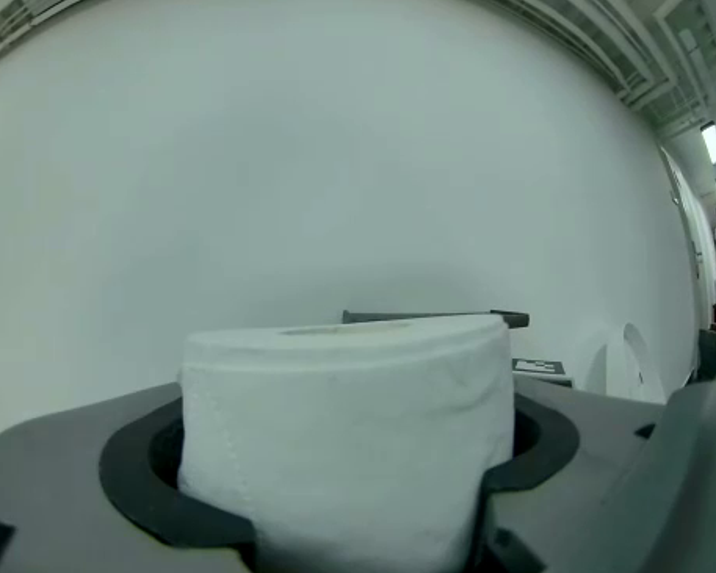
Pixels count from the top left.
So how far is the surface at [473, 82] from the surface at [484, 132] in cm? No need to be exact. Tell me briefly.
It comes to 21 centimetres.
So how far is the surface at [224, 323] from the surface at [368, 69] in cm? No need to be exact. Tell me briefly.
It comes to 64 centimetres.
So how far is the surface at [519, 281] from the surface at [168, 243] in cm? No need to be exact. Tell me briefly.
It comes to 68 centimetres.
